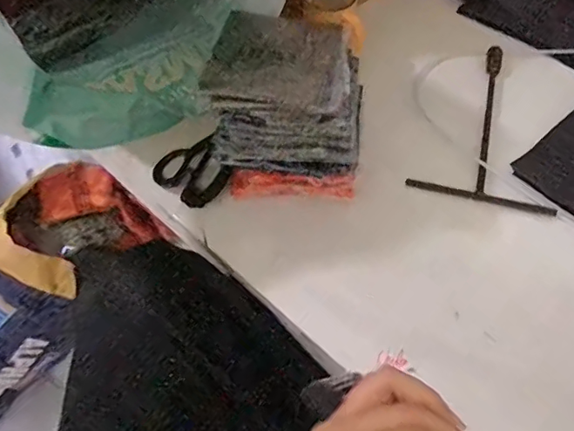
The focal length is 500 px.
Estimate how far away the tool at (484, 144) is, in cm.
70.2
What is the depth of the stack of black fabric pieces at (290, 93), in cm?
53.8
